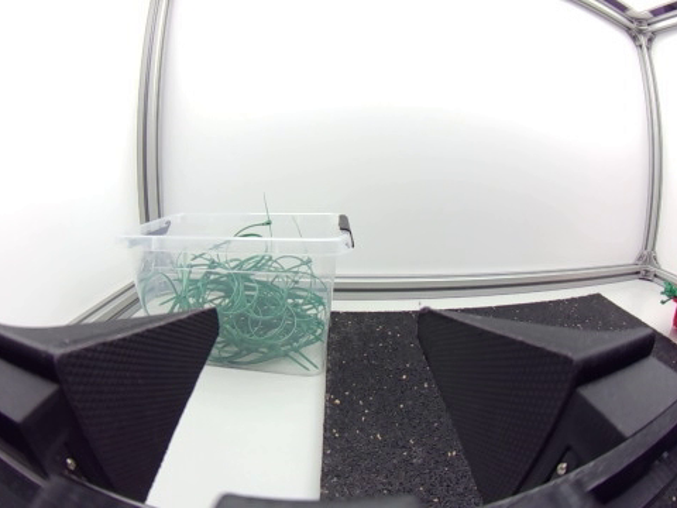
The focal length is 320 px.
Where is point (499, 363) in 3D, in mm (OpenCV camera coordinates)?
(37, 25, 64)

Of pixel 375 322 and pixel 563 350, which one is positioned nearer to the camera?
pixel 563 350

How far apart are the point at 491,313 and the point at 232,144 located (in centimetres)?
57.3

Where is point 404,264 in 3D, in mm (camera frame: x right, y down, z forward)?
(135, 23, 647)

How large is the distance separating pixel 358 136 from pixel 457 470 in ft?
1.801

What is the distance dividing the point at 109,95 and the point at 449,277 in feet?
2.397

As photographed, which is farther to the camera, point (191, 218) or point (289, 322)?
point (191, 218)

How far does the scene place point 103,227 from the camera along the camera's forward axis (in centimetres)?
43.2

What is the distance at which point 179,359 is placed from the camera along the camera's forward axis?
77mm

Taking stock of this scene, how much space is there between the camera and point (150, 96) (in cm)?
48.8

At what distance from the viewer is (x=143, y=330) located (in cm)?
6.2

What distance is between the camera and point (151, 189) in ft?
1.798

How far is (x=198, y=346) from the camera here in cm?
8.7

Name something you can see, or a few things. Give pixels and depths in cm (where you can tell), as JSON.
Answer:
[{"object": "desk", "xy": [244, 422], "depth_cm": 28.1}, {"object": "clear bin", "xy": [301, 232]}]

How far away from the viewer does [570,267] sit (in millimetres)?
665

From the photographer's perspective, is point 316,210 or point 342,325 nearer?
point 342,325

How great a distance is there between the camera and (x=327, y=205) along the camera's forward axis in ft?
2.002

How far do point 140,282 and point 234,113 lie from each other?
385mm
